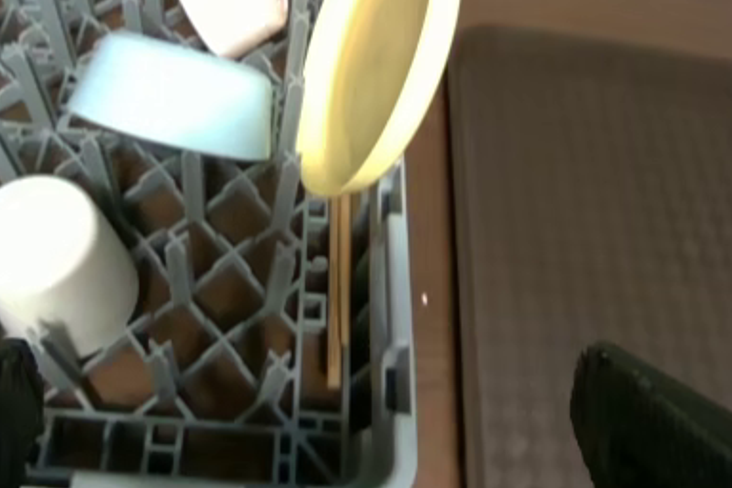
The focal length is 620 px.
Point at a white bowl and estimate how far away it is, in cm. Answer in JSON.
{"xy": [166, 92], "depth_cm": 31.1}
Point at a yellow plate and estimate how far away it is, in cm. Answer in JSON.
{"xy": [386, 21], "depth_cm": 38.4}
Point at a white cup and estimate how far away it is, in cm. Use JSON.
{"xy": [48, 254], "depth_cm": 27.4}
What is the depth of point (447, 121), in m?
0.47
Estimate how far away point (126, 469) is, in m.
0.32
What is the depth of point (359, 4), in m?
0.42
